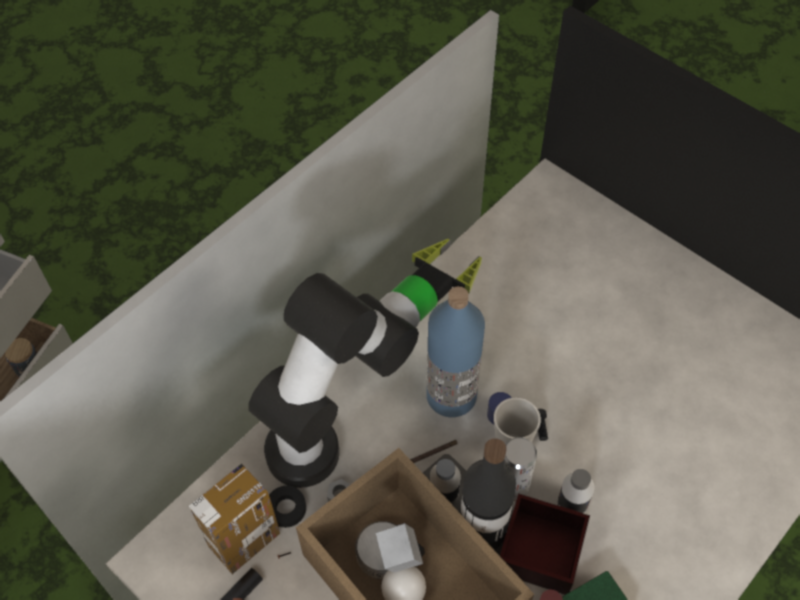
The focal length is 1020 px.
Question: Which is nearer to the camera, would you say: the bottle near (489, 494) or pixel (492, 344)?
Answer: the bottle near (489, 494)

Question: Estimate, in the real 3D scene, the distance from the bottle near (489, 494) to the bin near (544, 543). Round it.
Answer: 0.2 m

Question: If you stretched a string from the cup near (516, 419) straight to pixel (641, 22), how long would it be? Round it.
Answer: 2.3 m

